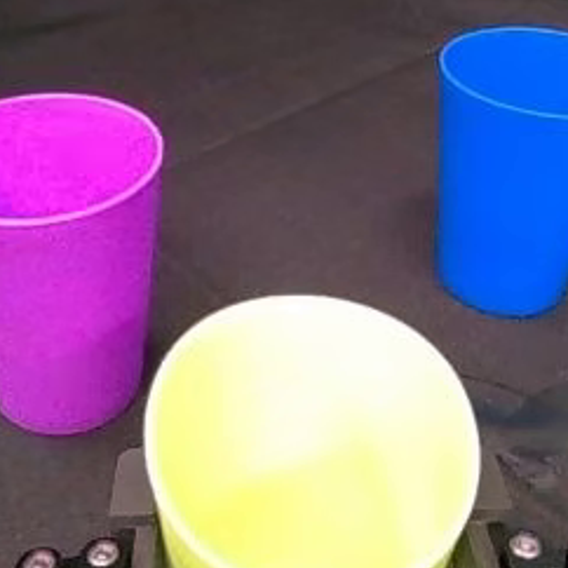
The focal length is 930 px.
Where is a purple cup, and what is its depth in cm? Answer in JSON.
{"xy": [36, 186], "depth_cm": 27.1}
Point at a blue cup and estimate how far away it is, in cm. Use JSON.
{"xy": [543, 78], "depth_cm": 31.4}
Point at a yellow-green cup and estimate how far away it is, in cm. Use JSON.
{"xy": [313, 449], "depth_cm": 18.4}
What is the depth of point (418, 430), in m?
0.171
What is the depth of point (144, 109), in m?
0.427
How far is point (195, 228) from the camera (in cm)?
34.9
